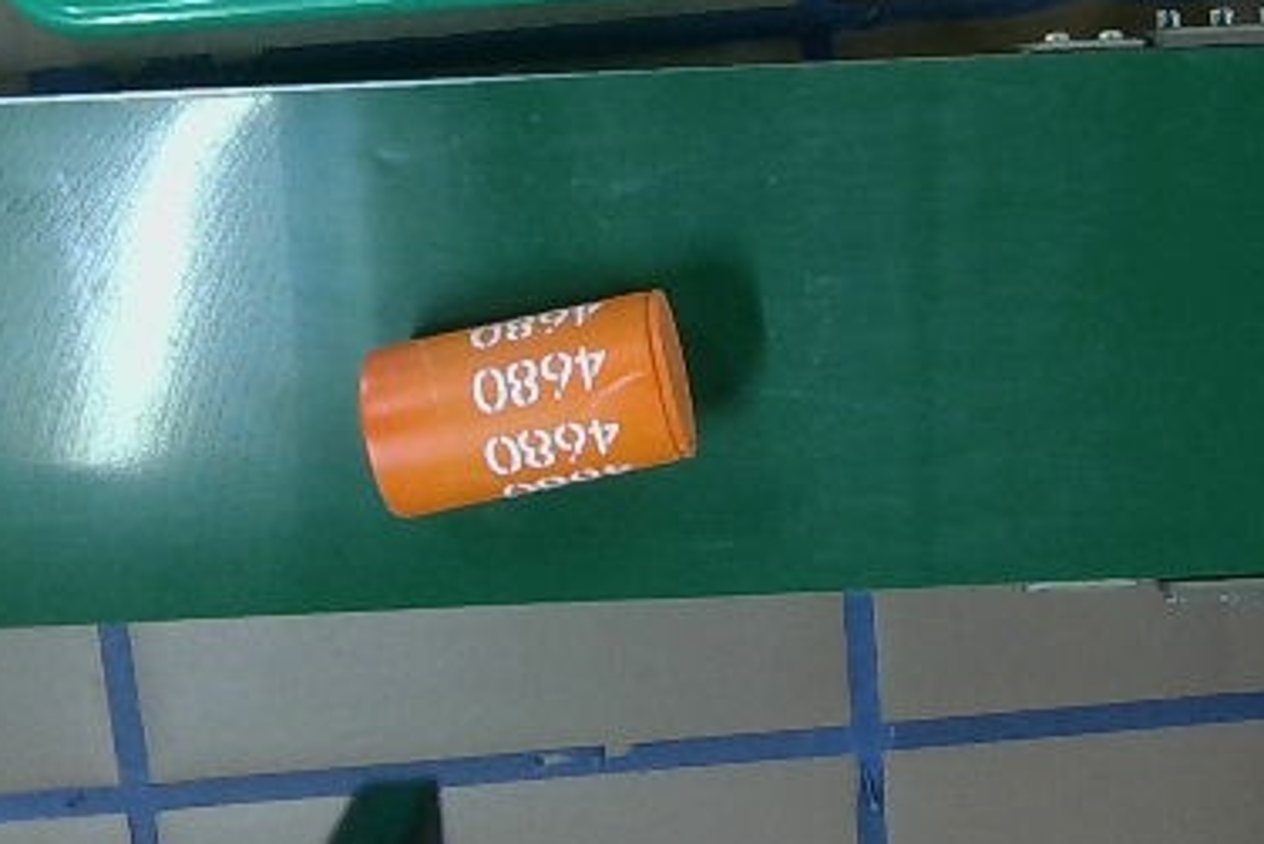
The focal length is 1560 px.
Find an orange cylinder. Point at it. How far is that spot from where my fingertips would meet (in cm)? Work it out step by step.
Where the fingertips would meet: pixel (908, 805), depth ≈ 16.0 cm
Orange cylinder: pixel (512, 408), depth ≈ 41.1 cm
Ahead = object depth − fingertip depth = 41.1 − 16.0 = 25.1 cm
Right of the fingertips ≈ -8.6 cm
Down from the fingertips ≈ -1.4 cm
Distance = √(ahead² + right² + down²) = √(25.1² + (-8.6)² + (-1.4)²) = 26.6 cm
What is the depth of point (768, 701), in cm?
52.5
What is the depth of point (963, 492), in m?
0.441
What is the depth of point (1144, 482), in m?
0.440
